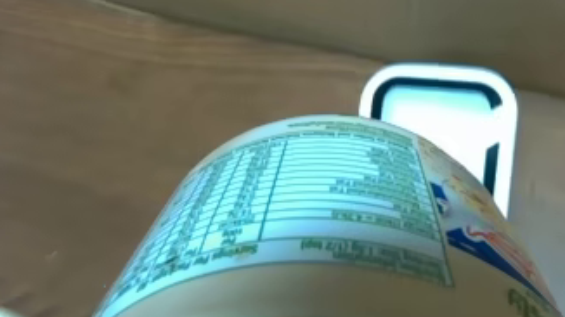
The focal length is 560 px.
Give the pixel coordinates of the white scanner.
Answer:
(441, 106)

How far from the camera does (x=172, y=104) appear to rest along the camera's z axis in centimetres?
47.6

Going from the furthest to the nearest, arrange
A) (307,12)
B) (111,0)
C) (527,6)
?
(111,0), (307,12), (527,6)

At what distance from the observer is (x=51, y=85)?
1.728 ft

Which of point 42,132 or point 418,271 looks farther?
point 42,132

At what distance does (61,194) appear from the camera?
18.39 inches

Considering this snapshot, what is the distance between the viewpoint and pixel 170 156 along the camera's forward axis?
1.484ft

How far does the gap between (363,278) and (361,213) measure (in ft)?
0.040

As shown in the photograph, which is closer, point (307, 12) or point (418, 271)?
point (418, 271)

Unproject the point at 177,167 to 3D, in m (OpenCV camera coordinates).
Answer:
(-0.081, 0.007, 0.446)

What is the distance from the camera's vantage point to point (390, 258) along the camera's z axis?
6.2 centimetres

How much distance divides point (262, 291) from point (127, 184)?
0.412m

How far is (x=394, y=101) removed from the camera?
12.85 inches

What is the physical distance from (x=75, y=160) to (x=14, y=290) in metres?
0.110

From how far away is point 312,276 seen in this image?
0.059 metres

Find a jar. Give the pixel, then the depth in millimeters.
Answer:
(326, 234), 66 millimeters

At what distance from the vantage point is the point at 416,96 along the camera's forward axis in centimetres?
32.4

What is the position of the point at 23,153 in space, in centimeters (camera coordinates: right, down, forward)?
(-22.2, -0.4, 50.0)

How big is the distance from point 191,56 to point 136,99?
6.0cm
